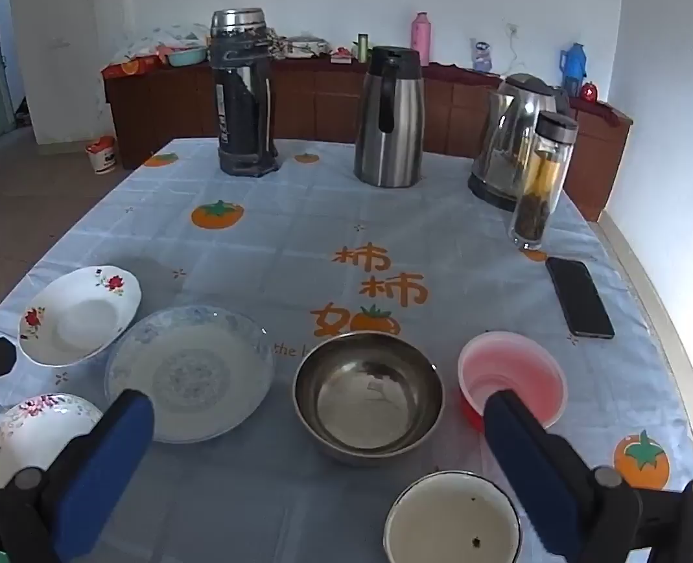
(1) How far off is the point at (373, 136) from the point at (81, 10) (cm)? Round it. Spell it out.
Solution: Three hundred forty-six centimetres
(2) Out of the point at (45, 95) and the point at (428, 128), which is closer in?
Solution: The point at (428, 128)
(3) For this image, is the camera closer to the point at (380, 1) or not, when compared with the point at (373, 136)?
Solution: No
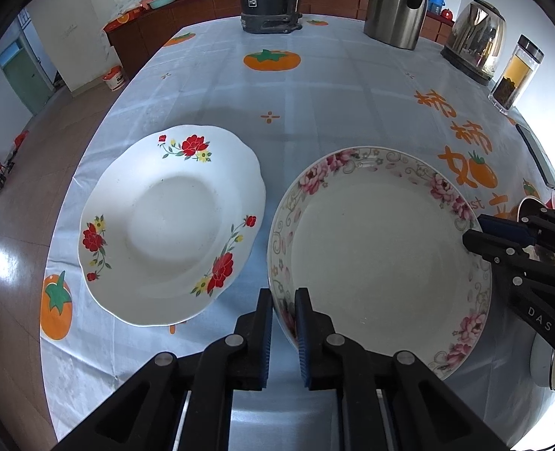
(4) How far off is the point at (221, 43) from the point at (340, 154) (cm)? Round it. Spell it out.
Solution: Forty centimetres
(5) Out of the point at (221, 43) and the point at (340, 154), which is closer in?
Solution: The point at (340, 154)
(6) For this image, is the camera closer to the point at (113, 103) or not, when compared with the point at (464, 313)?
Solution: No
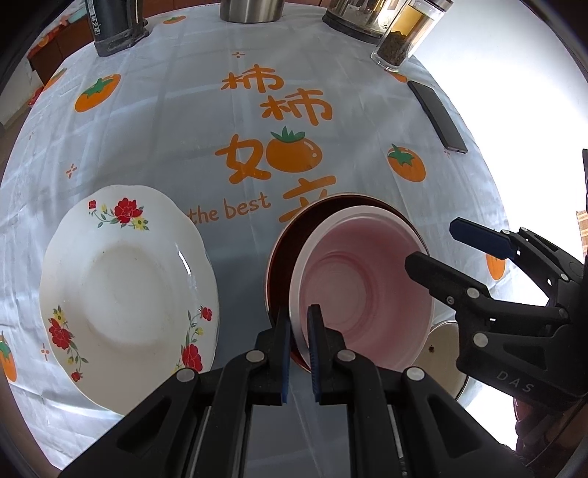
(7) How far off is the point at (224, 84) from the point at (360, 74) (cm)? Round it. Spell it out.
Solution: Twenty-two centimetres
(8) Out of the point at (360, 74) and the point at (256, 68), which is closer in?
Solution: The point at (256, 68)
